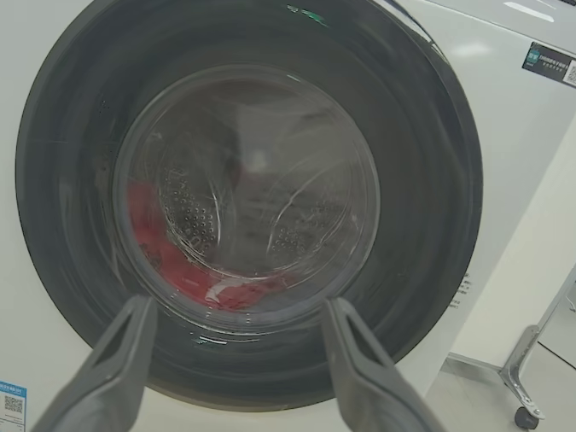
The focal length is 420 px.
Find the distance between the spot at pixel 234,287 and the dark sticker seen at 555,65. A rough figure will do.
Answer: 38 cm
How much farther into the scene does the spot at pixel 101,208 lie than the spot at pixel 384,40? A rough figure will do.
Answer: 7 cm
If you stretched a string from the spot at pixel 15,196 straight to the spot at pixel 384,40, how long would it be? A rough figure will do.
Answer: 40 cm
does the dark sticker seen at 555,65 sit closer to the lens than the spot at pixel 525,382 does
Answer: yep
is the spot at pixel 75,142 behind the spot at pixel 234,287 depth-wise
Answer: nope
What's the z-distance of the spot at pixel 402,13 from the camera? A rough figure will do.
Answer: 37 cm
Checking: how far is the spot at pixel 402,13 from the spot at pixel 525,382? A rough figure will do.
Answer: 127 cm
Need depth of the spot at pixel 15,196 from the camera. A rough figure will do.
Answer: 43 cm
